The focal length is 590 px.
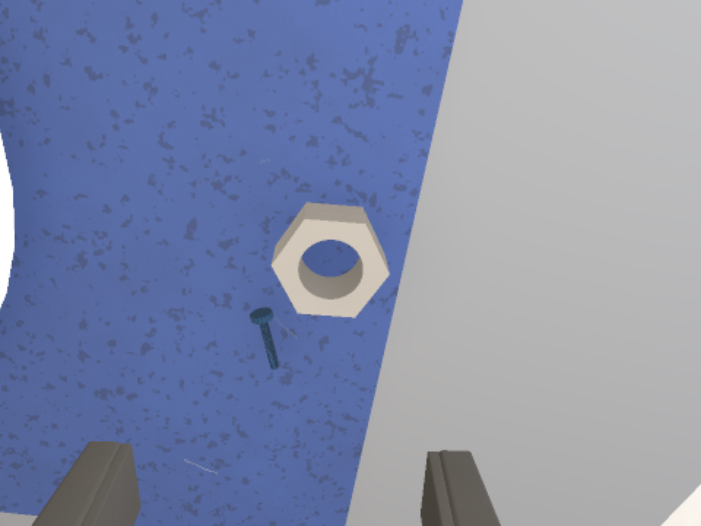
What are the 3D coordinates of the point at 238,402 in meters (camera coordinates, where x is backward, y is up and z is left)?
(-0.267, -0.063, 0.051)

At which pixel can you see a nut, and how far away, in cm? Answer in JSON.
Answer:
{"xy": [324, 288], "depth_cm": 23.3}

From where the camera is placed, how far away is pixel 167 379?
260 millimetres

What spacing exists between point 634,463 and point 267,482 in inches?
7.00

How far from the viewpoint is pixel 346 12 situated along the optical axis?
204 mm

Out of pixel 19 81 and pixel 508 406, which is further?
pixel 508 406

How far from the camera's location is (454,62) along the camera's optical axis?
21.3 cm

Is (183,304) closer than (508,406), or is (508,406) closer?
(183,304)

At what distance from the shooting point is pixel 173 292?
244mm

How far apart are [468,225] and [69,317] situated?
0.17m

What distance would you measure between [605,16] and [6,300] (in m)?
0.26

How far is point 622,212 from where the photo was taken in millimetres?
238

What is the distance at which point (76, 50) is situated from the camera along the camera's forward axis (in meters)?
0.21

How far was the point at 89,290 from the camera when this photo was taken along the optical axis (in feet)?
0.79

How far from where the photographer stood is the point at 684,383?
27.2 cm

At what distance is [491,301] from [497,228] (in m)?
0.03

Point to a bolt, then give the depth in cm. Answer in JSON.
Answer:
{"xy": [267, 339], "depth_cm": 24.7}

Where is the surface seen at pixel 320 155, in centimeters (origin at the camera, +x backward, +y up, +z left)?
(-22.4, 4.1, 1.1)
